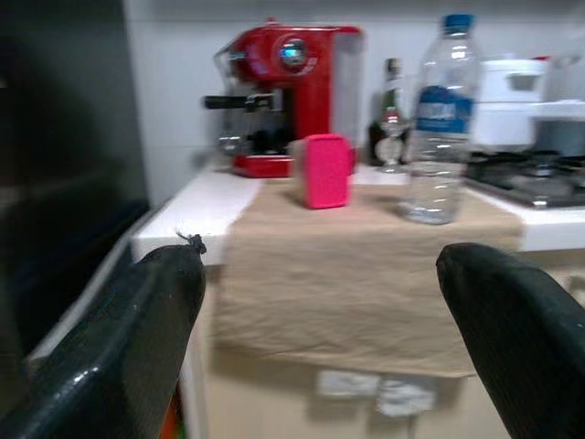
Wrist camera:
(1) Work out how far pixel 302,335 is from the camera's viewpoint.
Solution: 16.2 inches.
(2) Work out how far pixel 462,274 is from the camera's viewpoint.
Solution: 3.5 inches.
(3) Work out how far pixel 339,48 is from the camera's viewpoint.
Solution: 26.4 inches.
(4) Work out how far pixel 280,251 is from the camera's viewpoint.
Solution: 15.3 inches.
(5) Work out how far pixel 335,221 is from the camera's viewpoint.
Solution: 16.7 inches.
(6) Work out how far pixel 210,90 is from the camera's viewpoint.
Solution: 33.9 inches.
